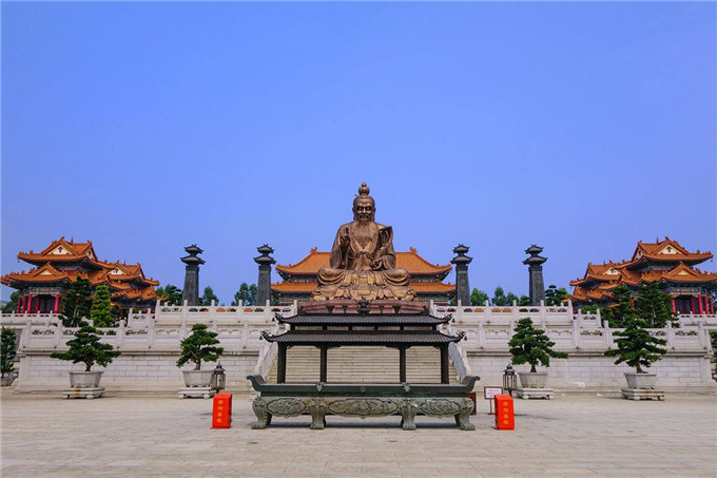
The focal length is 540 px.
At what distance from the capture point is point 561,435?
1095cm

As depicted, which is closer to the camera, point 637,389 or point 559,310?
point 637,389

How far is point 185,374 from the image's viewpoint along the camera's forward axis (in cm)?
2008

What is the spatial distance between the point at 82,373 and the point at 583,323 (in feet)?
76.2

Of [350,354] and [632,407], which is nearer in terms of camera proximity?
[632,407]

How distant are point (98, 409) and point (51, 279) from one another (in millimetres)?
37596

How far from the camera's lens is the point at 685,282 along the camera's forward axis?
48000 mm

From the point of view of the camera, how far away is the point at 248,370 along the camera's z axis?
73.6ft

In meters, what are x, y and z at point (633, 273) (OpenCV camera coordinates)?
(27.35, 3.46, 53.34)

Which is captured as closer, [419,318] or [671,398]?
[419,318]

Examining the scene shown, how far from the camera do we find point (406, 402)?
1156 centimetres

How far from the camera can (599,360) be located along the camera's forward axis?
2247 centimetres

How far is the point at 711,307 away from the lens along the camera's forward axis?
49.0m

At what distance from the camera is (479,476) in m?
7.22

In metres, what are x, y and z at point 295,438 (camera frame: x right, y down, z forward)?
(-1.22, 3.88, 10.43)

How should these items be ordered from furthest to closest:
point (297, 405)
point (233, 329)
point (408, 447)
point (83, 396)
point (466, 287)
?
point (466, 287) → point (233, 329) → point (83, 396) → point (297, 405) → point (408, 447)

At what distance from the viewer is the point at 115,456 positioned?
339 inches

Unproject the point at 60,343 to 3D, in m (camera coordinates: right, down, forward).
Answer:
(-12.95, 4.54, 23.30)

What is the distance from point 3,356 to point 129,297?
76.0 ft

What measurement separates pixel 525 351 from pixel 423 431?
31.5 ft

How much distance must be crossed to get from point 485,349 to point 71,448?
16683 millimetres

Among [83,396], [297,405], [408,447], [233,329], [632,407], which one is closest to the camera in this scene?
[408,447]

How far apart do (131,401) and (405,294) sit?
13.4 m
